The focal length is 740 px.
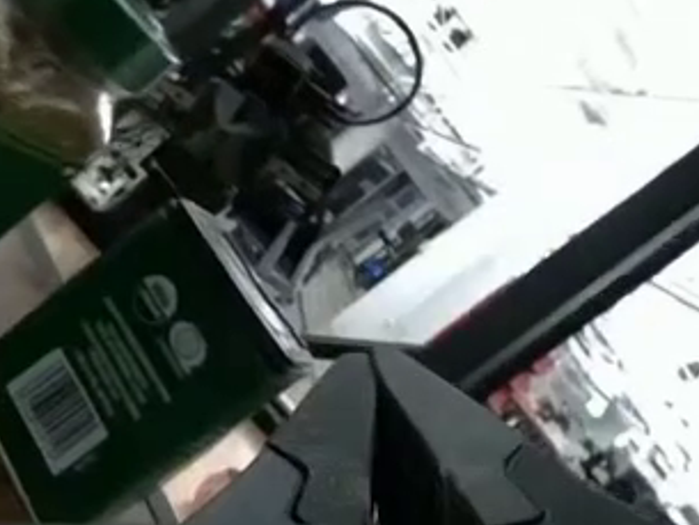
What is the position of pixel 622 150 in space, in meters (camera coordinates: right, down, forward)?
(1.628, -0.676, 4.588)

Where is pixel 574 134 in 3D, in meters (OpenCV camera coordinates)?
(1.358, -0.783, 4.635)

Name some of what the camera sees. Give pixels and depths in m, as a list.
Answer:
- tin [136, 367]: 0.191 m

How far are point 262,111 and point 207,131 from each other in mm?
47

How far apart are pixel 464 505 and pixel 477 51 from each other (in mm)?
4671

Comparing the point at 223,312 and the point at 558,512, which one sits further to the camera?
the point at 223,312

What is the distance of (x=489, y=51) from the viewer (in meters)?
4.496

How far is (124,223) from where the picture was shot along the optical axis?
755 mm

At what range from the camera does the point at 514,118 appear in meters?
4.662

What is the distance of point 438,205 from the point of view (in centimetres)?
476.7

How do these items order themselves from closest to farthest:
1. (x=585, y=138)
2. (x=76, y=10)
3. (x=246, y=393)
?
(x=76, y=10), (x=246, y=393), (x=585, y=138)

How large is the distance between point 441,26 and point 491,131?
719mm

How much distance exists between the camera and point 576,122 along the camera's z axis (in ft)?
15.134

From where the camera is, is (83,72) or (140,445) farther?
(140,445)

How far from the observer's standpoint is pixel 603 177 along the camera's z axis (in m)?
4.642

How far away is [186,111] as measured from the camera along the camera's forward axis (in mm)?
583

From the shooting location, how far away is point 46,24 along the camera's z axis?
0.148 m

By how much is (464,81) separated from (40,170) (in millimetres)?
4606
